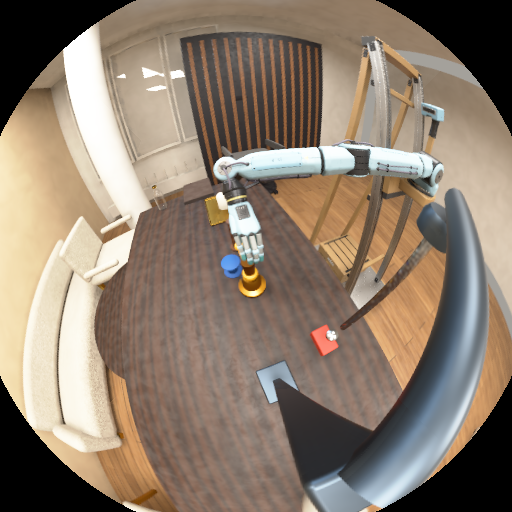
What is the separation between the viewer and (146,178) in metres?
2.361

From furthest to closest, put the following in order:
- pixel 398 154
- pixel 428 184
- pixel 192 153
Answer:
pixel 192 153 > pixel 428 184 > pixel 398 154

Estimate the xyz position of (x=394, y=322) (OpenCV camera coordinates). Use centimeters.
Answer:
(126.4, 60.7, 110.8)

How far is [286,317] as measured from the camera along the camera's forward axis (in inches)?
22.05

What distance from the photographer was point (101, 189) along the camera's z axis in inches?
79.93

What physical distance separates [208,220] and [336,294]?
75.7cm

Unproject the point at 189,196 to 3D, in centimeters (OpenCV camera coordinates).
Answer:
(-46.8, -41.9, 108.8)

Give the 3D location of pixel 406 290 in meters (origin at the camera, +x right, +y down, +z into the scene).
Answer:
(1.583, 0.363, 1.272)

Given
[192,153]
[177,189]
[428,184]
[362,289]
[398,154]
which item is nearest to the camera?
[398,154]

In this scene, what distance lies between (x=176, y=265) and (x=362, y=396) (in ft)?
3.030

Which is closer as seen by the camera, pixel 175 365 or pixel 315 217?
pixel 175 365

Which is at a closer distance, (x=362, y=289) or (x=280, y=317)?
(x=280, y=317)

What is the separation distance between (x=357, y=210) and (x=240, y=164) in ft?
3.933

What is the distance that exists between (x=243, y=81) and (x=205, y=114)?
28.59 inches

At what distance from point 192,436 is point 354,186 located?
3.525 metres

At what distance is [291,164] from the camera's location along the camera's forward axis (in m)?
0.378

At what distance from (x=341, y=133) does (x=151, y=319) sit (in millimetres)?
4556

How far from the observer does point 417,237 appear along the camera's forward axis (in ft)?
5.586

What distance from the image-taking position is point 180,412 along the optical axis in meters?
0.352

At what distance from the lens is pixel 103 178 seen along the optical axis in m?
1.072

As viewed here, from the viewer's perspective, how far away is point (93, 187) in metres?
1.910

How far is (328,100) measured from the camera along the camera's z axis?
7.244ft
